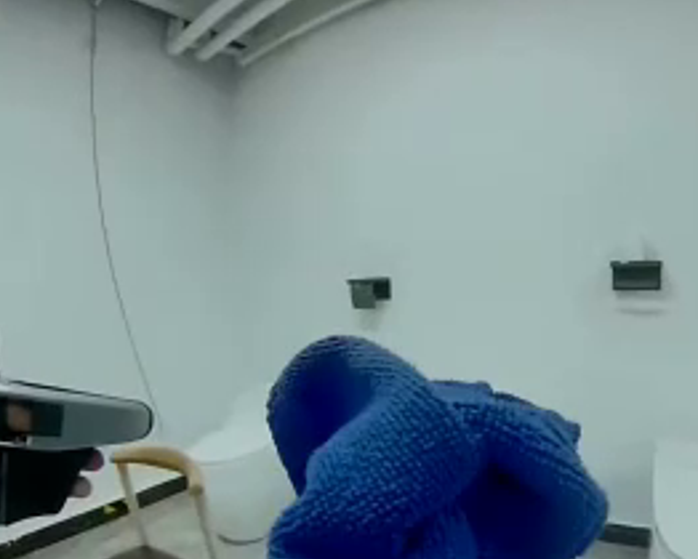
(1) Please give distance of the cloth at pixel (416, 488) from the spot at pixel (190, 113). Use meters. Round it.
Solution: 2.7 m.
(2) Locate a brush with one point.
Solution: Not in this picture.
